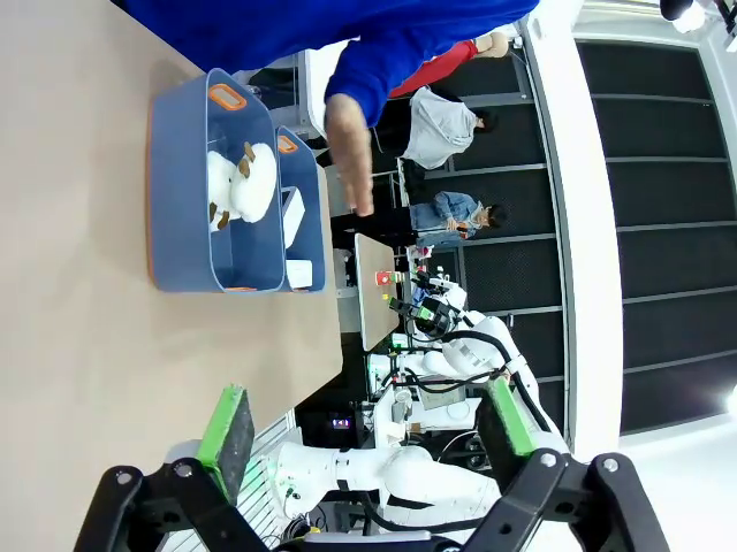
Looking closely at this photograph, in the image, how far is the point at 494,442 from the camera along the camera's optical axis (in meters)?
0.126

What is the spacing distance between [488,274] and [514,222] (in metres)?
0.655

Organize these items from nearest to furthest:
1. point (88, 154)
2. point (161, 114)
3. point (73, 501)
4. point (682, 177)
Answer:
1. point (73, 501)
2. point (88, 154)
3. point (161, 114)
4. point (682, 177)

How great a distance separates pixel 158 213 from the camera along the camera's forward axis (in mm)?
438

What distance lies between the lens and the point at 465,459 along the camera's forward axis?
6.291ft

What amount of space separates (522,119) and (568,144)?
28.48 inches

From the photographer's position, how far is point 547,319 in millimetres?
4230

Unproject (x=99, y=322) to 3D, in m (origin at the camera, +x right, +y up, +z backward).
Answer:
(-0.271, -0.041, -0.364)

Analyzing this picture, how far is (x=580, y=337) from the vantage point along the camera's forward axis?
401.3cm

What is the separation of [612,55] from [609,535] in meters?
5.500

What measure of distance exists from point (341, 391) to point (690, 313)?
4253 millimetres

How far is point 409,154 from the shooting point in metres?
3.323

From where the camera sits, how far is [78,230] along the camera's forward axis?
340 millimetres

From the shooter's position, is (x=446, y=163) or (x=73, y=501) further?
(x=446, y=163)

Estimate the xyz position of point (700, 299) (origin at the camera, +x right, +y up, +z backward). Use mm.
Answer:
(3885, -197, -3778)

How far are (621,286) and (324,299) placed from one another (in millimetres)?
4099

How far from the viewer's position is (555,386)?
13.732 feet

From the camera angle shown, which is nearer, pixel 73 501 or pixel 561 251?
pixel 73 501

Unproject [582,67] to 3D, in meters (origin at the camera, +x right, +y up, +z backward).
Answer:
(2.552, 2.558, -4.053)

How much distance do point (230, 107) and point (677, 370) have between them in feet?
17.358

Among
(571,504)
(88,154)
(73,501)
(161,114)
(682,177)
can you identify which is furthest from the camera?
(682,177)

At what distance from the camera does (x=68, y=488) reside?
0.285 meters

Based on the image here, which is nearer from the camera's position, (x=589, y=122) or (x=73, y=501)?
(x=73, y=501)
